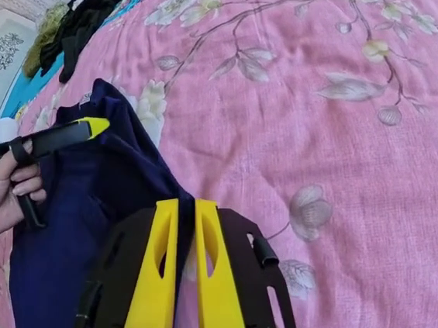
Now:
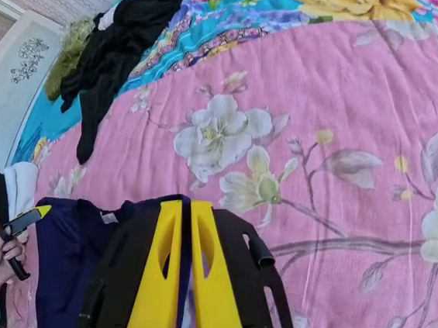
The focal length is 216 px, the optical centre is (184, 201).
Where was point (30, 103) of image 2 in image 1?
[8, 90]
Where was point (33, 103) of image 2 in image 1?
[11, 89]
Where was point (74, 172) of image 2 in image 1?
[56, 94]
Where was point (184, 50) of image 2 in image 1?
out of view
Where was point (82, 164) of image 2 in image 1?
[65, 82]
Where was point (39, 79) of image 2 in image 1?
[15, 68]
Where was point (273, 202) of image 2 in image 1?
[218, 9]
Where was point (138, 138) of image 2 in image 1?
[115, 38]
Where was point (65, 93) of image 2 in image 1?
[44, 59]
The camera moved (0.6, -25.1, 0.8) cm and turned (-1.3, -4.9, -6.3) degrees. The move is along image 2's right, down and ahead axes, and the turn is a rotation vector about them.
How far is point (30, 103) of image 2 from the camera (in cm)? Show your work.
In image 1: (8, 90)
Lens distortion: too large to triangulate
Depth by eye ≈ 114.4 cm
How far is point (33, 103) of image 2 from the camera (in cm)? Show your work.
In image 1: (11, 89)
Lens distortion: too large to triangulate
Depth by eye ≈ 115.7 cm
